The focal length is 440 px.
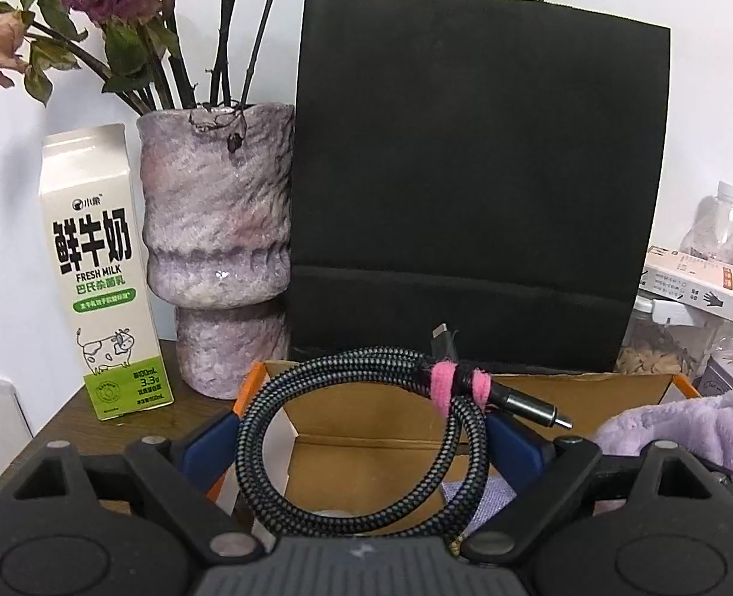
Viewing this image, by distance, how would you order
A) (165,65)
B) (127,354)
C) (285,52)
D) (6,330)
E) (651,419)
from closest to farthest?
(651,419) < (165,65) < (127,354) < (285,52) < (6,330)

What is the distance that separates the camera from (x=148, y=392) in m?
0.335

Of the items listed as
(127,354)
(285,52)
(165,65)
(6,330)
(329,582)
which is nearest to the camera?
(329,582)

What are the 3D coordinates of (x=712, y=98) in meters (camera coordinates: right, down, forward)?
(0.350, -0.204, 0.307)

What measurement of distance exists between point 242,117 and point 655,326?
0.349m

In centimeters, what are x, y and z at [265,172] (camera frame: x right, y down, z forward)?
(-7.1, -8.9, 29.7)

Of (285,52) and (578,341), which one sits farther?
(285,52)

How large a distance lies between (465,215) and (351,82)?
0.116 meters

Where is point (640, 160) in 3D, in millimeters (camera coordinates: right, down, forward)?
(181, -92, 241)

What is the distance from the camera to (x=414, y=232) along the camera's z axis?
29.3cm

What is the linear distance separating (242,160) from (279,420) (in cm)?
18.2

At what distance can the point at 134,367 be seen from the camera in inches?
12.65

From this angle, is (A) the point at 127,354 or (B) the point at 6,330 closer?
(A) the point at 127,354

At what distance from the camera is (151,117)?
0.863 feet

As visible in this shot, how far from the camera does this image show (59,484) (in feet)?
0.239

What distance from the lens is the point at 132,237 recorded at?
289mm

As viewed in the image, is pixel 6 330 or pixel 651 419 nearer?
pixel 651 419

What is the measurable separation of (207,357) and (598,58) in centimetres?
37.0

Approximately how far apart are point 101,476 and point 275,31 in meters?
0.385

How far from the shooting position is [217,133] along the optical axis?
26.8cm

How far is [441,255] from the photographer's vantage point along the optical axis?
29.6cm

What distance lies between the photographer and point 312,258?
1.005ft

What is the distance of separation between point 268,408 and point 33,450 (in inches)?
11.04
